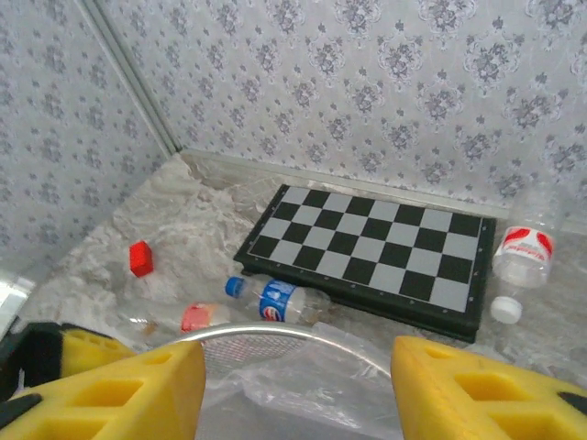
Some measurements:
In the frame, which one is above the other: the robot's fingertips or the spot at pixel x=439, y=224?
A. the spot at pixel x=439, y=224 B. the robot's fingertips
A. the spot at pixel x=439, y=224
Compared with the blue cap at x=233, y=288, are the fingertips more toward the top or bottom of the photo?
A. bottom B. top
A. bottom
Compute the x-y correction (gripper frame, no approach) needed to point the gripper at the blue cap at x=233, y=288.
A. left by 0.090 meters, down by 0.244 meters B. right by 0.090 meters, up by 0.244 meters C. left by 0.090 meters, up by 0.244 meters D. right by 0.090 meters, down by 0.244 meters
A. left by 0.090 meters, down by 0.244 meters
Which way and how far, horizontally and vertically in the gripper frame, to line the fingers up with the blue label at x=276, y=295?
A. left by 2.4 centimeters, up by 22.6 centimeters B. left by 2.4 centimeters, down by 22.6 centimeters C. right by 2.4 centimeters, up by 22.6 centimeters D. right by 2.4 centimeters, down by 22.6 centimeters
B. left by 2.4 centimeters, down by 22.6 centimeters
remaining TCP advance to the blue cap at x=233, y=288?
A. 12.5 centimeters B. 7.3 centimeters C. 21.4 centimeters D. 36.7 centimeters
D. 36.7 centimeters
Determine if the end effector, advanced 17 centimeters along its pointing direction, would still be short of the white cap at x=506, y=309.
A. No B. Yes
B. Yes
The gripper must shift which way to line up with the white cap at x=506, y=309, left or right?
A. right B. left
A. right
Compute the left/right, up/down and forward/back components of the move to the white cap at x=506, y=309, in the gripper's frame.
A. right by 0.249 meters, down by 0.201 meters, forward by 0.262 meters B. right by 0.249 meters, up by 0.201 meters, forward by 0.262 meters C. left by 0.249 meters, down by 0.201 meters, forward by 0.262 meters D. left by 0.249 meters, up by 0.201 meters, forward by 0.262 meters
A. right by 0.249 meters, down by 0.201 meters, forward by 0.262 meters
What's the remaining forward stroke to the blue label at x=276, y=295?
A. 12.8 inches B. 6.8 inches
A. 12.8 inches
